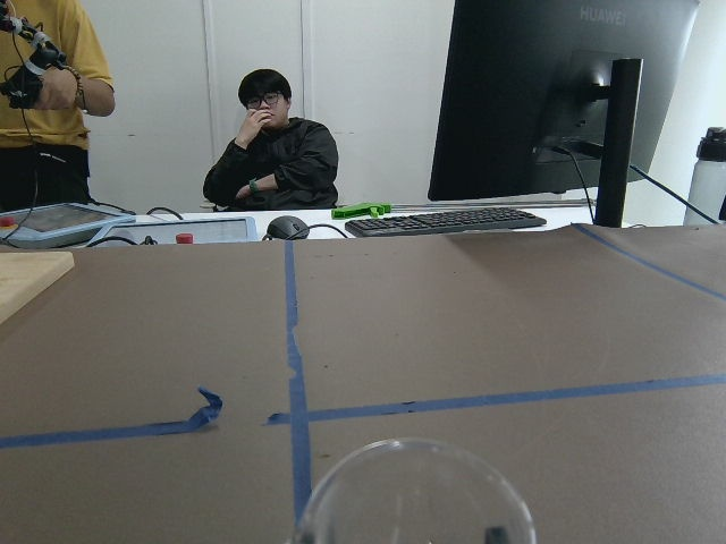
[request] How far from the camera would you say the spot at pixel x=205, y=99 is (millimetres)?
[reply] 2358 millimetres
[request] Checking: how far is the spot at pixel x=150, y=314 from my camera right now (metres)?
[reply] 0.448 metres
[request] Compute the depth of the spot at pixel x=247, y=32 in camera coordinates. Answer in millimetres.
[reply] 2316 millimetres
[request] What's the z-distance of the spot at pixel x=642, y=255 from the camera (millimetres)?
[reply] 627 millimetres
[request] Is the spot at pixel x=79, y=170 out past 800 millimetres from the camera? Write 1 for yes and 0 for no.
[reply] 1
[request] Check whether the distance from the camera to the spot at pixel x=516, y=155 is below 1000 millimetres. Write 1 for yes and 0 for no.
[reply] 1
